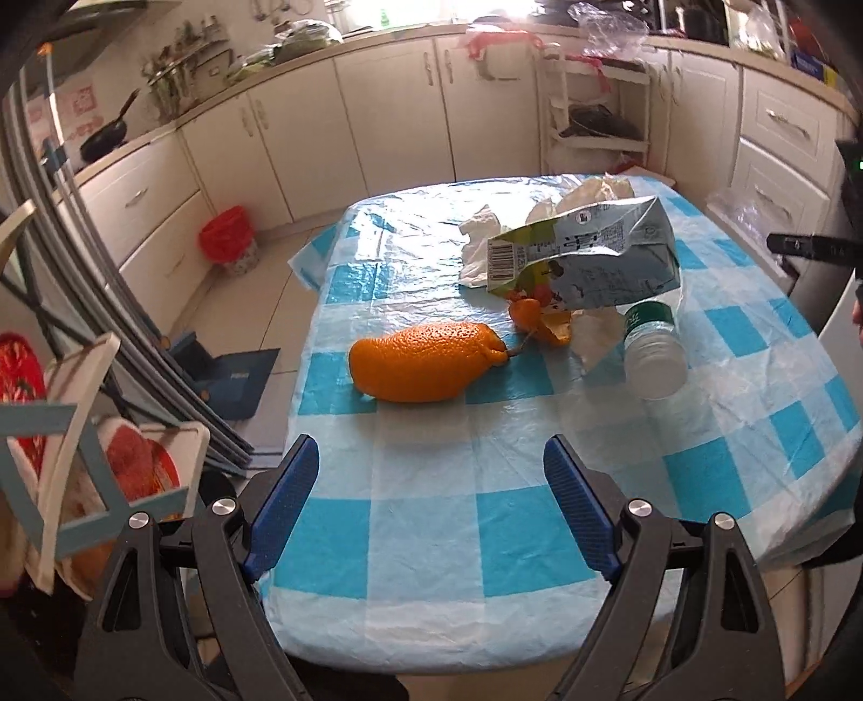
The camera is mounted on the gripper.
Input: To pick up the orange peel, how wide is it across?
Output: 0.048m
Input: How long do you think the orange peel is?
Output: 0.100m
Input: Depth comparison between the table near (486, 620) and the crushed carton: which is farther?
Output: the crushed carton
